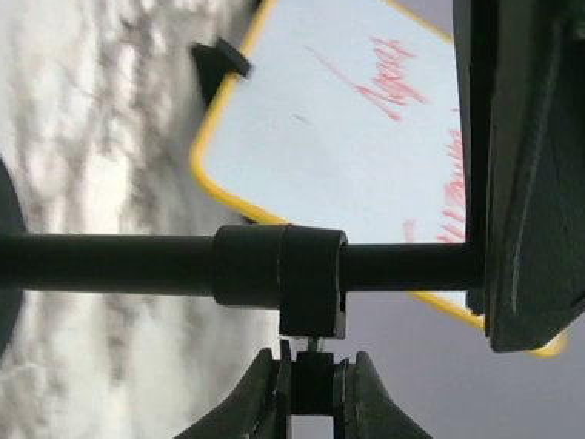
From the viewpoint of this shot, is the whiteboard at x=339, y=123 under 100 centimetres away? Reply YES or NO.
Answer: YES
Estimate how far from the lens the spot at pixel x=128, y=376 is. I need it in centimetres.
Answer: Its depth is about 33.3 centimetres.
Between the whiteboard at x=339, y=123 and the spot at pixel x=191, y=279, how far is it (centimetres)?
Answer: 30.9 centimetres
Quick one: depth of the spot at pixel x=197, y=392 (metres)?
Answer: Approximately 0.418 metres.
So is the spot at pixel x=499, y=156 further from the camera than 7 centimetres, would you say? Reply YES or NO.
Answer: YES
